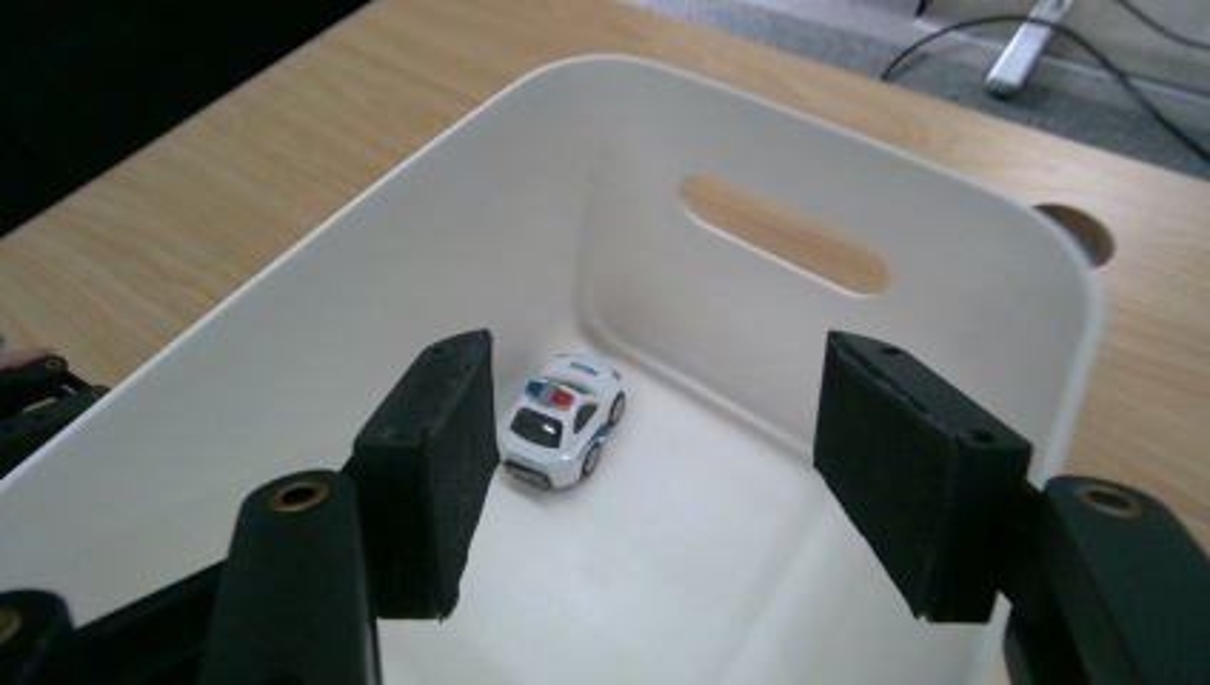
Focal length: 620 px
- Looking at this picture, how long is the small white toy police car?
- 6.3cm
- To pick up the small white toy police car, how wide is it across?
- 4.2cm
